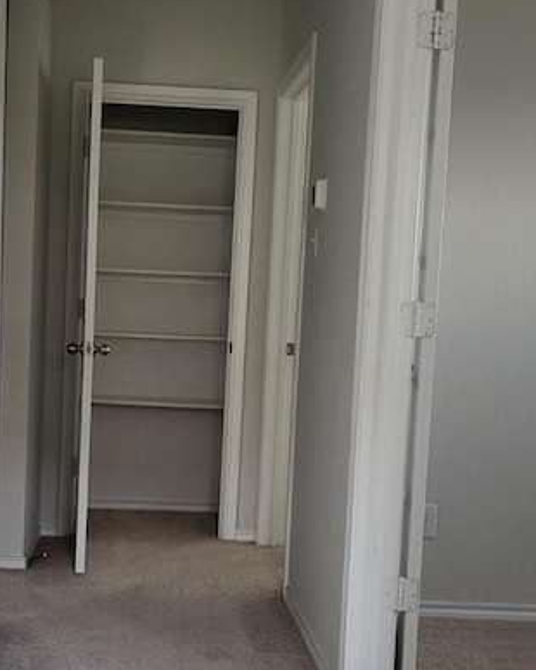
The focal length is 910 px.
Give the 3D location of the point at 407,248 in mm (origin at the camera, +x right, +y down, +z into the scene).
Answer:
(366, -227, 2479)

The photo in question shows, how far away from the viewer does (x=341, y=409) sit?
2.76 m

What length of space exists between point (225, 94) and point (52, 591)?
2381 mm

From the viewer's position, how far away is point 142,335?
187 inches

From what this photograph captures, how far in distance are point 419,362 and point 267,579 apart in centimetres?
163

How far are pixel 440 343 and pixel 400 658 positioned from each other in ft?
4.02

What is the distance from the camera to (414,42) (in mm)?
2470

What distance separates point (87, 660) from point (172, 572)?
1033mm

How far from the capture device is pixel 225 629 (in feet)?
10.3

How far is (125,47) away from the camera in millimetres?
4253

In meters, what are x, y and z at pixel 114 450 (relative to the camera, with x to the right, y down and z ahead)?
(-0.84, 0.64, 4.92)

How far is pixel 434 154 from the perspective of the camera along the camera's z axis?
2.51 metres

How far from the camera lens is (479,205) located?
337 cm

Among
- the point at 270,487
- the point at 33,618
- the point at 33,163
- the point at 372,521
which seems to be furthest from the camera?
the point at 270,487

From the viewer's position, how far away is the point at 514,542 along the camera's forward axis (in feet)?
11.3

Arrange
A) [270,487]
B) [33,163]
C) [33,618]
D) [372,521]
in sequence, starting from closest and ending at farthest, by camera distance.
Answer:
[372,521] → [33,618] → [33,163] → [270,487]

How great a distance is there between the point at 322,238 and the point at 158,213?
6.25 feet

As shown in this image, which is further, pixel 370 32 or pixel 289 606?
pixel 289 606

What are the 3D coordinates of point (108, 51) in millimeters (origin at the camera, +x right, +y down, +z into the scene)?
(-748, -1315, 4253)

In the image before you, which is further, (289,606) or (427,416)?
(289,606)

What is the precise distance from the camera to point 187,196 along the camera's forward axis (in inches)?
195

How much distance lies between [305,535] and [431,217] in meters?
1.28

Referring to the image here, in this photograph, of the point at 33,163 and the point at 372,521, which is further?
the point at 33,163
